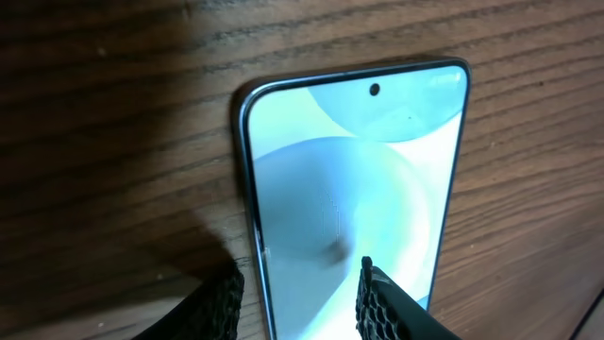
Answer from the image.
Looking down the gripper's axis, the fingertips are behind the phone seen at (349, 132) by 1.0 cm.
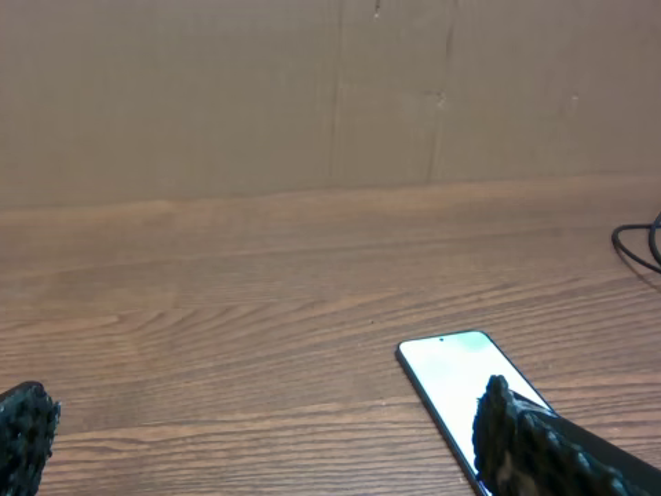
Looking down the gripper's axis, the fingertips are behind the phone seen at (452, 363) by 18.6 cm.
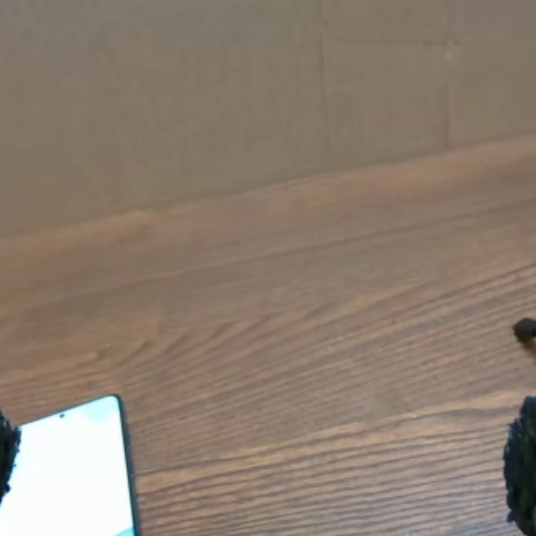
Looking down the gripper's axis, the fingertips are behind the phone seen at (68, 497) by 11.9 cm.
